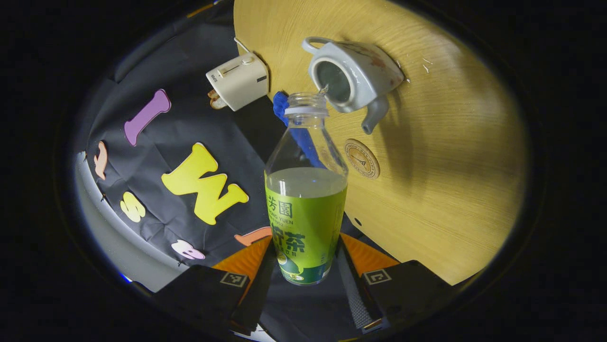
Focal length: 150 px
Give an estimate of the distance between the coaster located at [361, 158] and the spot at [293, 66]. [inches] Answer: Roughly 10.4 inches
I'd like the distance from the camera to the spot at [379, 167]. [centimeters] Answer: Roughly 26.0 centimeters
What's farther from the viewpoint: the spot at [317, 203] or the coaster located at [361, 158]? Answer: The coaster located at [361, 158]
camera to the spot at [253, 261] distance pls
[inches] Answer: Roughly 3.5 inches
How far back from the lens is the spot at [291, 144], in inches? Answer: Roughly 3.7 inches
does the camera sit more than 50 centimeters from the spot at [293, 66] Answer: No
